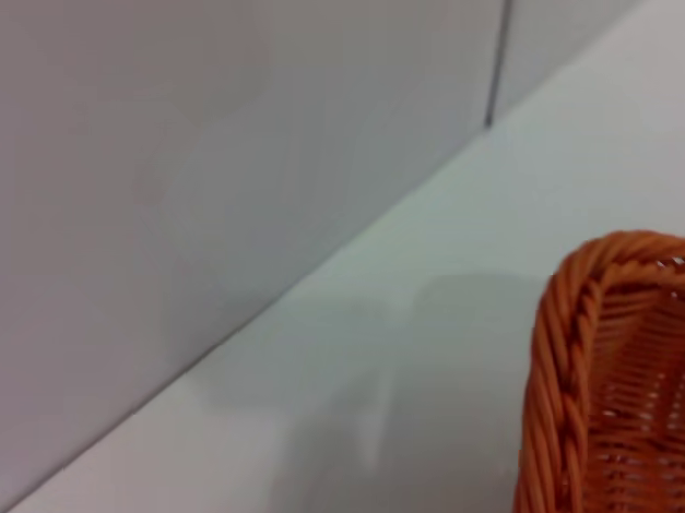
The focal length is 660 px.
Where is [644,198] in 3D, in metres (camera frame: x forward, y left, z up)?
(0.370, -0.165, 0.032)

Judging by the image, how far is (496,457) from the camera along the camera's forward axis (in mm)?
308

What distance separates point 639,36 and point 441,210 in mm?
173

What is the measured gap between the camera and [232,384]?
34.2 centimetres

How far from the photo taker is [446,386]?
12.93 inches

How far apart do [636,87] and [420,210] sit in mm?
154

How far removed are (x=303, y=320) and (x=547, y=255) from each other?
13.6 centimetres

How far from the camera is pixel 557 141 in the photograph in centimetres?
39.4

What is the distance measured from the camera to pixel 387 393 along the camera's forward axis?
33.1 cm

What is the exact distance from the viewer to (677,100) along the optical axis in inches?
15.76

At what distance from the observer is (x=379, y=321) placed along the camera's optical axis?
35.3 cm

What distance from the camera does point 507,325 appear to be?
13.46 inches

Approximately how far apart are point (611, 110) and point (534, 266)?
4.59 inches

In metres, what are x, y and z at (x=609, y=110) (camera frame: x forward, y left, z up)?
(0.401, -0.158, 0.087)
